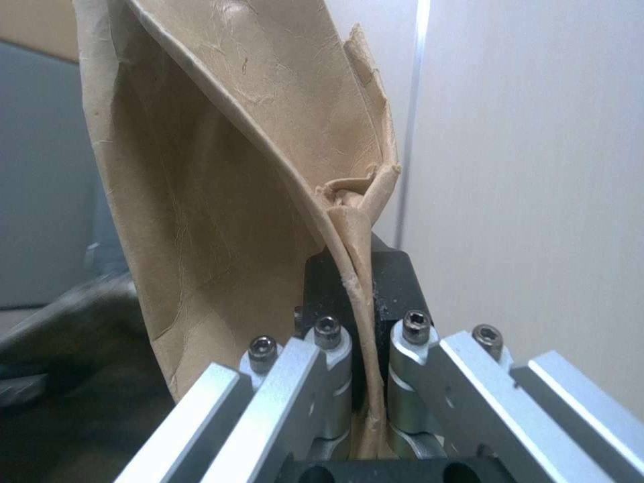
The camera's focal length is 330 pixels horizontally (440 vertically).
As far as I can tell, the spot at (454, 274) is 92 cm from the camera.
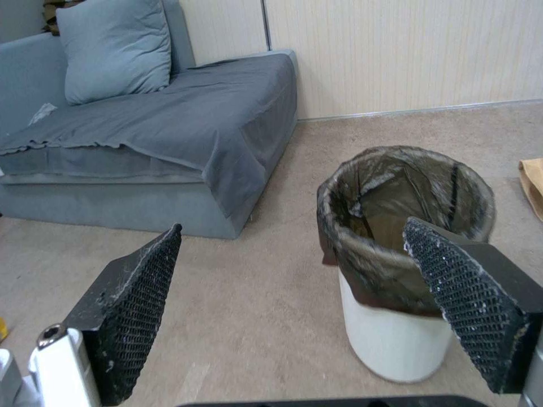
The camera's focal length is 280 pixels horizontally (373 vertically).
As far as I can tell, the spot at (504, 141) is 95 cm from the camera.
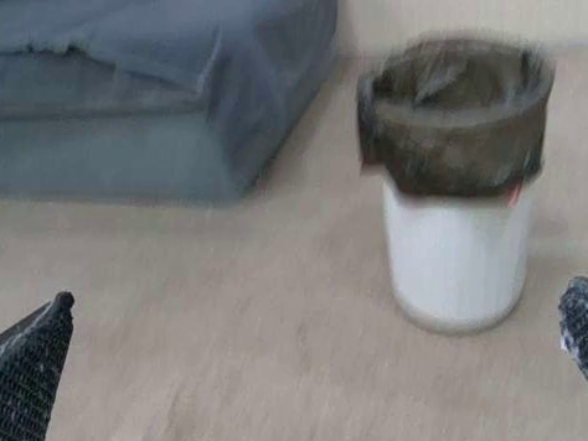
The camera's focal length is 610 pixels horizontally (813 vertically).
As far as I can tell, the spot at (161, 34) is 116 cm from the camera.
